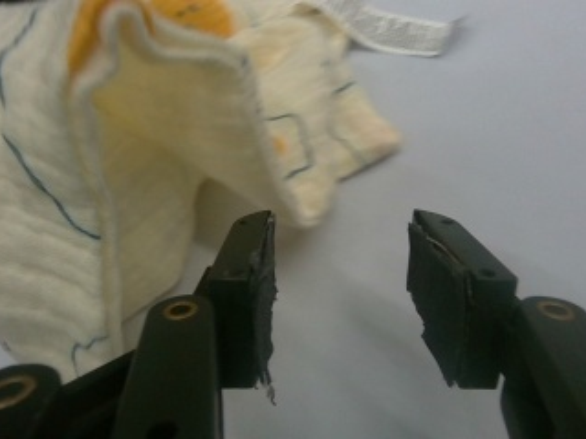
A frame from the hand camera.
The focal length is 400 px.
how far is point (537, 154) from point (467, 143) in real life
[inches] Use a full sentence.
distance from point (467, 143) to point (537, 154) is roughly 1.1 inches
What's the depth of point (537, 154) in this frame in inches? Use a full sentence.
From the viewpoint of this photo, point (537, 154) is 6.1 inches away.
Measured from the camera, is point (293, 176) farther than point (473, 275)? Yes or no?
Yes.
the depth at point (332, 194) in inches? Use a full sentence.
Relative to the camera, point (332, 194) sits at a depth of 6.0 inches.
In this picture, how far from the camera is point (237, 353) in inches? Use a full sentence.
Point (237, 353) is at a depth of 2.7 inches.
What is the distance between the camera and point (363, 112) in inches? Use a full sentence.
Looking through the camera, point (363, 112) is about 6.8 inches away.
